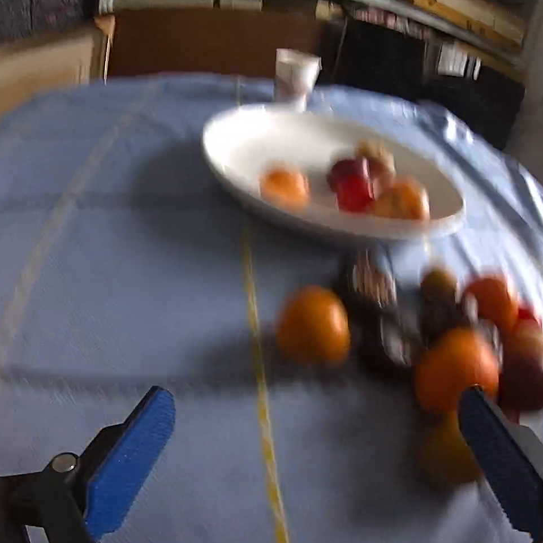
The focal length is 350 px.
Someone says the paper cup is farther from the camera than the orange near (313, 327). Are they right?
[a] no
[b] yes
b

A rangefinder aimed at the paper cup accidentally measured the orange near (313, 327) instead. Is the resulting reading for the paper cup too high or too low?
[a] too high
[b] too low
b

